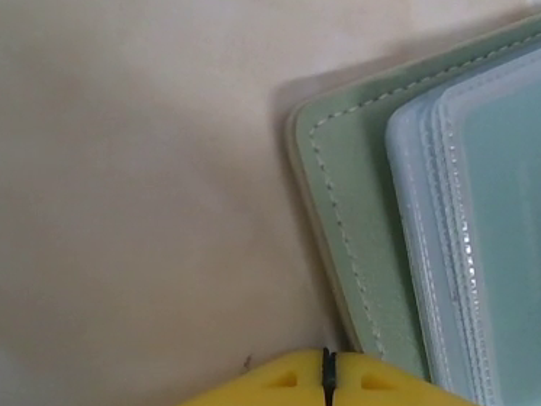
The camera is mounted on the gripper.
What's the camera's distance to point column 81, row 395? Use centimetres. 8.0 cm
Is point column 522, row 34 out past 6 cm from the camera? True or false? true
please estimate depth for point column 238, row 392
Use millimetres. 78 mm
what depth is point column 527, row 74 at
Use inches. 3.5 in
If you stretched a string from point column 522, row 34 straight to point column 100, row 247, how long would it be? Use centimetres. 8.0 cm
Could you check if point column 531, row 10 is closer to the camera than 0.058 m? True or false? false
